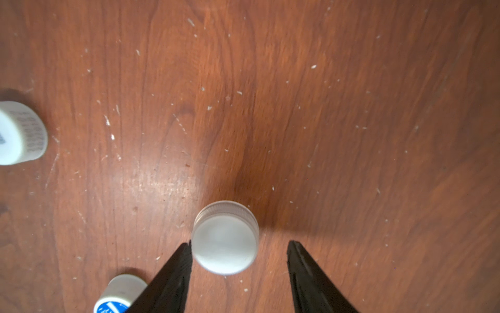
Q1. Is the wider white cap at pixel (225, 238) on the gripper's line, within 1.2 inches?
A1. yes

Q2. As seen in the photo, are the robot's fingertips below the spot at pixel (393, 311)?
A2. no

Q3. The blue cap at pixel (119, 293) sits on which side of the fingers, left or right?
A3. left

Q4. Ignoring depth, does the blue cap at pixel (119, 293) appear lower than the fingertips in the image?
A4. yes

